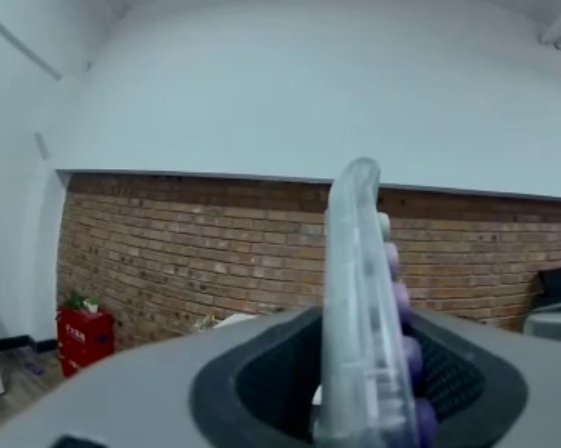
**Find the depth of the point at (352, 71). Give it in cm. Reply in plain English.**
The point at (352, 71) sits 102.6 centimetres from the camera.

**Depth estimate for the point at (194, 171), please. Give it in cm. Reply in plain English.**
The range from the camera to the point at (194, 171) is 117.7 centimetres.

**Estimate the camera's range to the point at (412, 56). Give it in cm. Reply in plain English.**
The point at (412, 56) lies at roughly 94.8 centimetres from the camera.

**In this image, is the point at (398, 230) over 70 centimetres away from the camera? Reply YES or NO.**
YES.

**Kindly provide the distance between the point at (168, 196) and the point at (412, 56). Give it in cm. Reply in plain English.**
Straight-line distance, the point at (168, 196) to the point at (412, 56): 161.0 centimetres.

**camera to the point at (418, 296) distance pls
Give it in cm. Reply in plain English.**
Measured from the camera, the point at (418, 296) is 96.3 centimetres away.

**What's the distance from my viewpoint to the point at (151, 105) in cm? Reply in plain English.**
From where the picture was taken, the point at (151, 105) is about 132.5 centimetres away.

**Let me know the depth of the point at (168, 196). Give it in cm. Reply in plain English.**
Seen from the camera, the point at (168, 196) lies at a depth of 136.9 centimetres.

